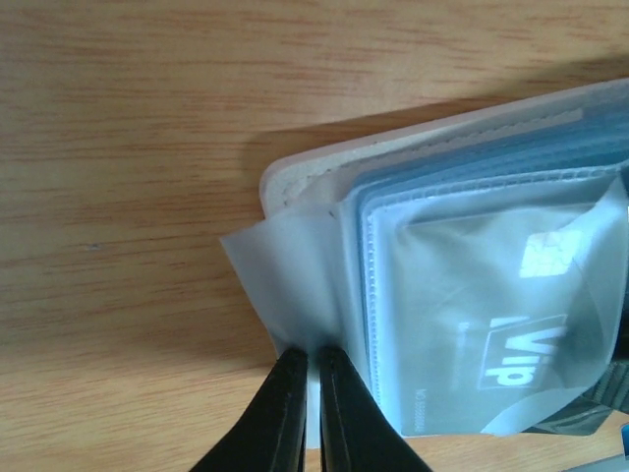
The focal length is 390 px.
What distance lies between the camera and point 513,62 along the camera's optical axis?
0.201 feet

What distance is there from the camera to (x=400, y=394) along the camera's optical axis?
97 mm

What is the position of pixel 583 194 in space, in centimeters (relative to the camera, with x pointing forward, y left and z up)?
(6.9, -4.9, 0.7)

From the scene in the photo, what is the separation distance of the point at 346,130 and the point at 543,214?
40 millimetres

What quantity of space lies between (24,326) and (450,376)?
9.3 cm

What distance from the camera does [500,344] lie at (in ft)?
0.300

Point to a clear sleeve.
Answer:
(285, 284)

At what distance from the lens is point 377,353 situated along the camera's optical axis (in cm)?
8.7

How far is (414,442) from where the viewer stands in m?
0.149

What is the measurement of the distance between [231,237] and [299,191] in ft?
0.050

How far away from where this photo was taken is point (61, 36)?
45 millimetres

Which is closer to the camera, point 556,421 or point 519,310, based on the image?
point 519,310

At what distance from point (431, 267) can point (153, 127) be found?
53 mm

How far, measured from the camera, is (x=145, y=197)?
0.198 feet

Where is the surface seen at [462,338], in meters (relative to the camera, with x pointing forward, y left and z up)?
(0.087, -0.034, -0.024)

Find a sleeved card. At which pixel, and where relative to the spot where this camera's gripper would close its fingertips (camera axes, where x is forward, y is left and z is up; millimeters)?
(510, 344), offset (-3, -47, 7)

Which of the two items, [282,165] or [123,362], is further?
[123,362]

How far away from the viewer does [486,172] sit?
0.063 metres

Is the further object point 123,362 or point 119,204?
point 123,362
